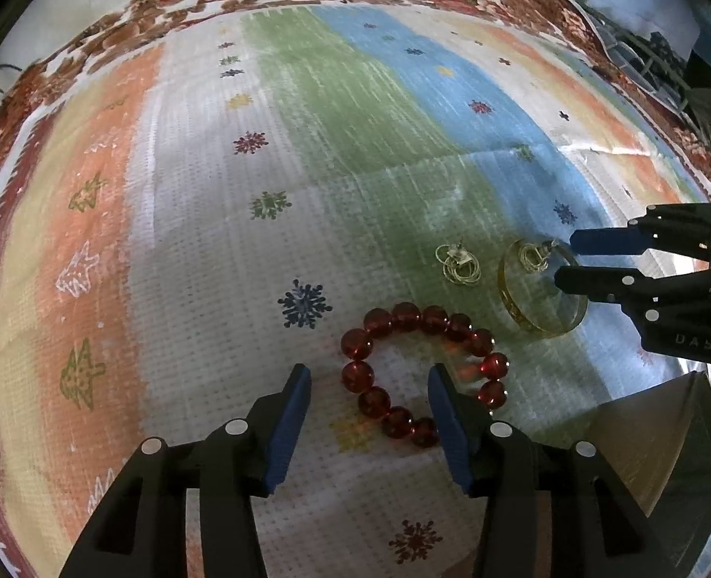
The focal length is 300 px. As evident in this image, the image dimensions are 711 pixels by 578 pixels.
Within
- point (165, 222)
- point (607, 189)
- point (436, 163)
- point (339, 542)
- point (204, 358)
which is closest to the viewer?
point (339, 542)

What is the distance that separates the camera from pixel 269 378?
0.12 m

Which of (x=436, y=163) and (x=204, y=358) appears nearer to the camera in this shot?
(x=204, y=358)

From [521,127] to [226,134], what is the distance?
24.4cm

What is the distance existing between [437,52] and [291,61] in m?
0.17

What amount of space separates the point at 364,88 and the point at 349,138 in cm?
7.3

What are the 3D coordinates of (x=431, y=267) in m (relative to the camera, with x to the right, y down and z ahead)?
(0.038, -0.011, 0.146)

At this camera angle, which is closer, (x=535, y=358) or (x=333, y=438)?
(x=333, y=438)

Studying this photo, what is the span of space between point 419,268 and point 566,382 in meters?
0.10

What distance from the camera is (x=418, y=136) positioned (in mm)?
186

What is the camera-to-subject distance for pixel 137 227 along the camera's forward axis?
0.461ft

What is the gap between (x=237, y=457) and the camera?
2.56 inches

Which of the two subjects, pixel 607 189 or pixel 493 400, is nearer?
pixel 493 400

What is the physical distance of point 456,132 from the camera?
19.4 cm

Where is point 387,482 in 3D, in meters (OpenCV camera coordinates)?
(0.012, 0.079, 0.103)

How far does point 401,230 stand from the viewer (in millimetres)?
153

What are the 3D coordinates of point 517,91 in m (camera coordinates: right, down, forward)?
(0.178, -0.225, 0.246)

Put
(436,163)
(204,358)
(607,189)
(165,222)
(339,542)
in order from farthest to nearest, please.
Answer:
(607,189) > (436,163) > (165,222) > (204,358) > (339,542)

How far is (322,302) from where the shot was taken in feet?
0.44

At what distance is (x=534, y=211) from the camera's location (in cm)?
17.1

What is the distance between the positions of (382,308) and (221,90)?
0.23m

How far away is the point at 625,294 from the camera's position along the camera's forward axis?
10.4cm

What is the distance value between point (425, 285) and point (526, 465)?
3.85 inches
